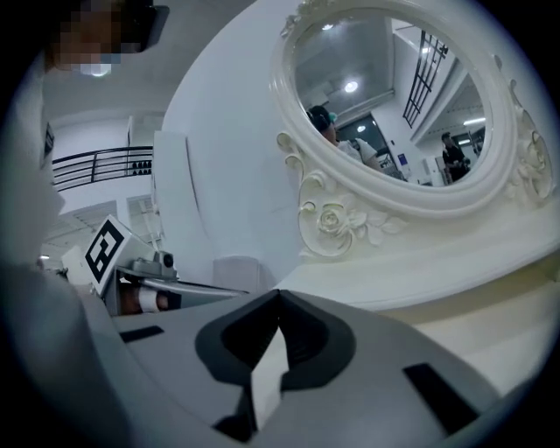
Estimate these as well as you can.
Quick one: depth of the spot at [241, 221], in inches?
Approximately 20.6 inches.
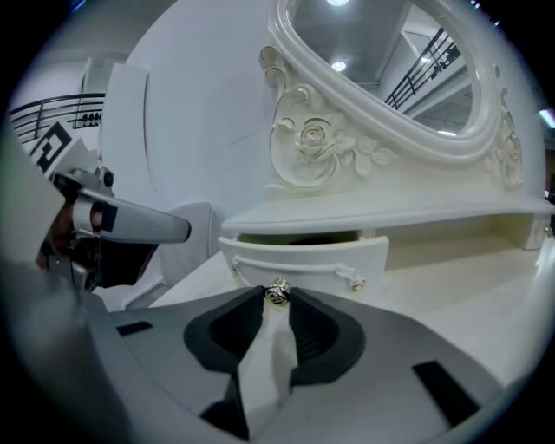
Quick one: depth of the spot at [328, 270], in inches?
Approximately 4.1 inches.
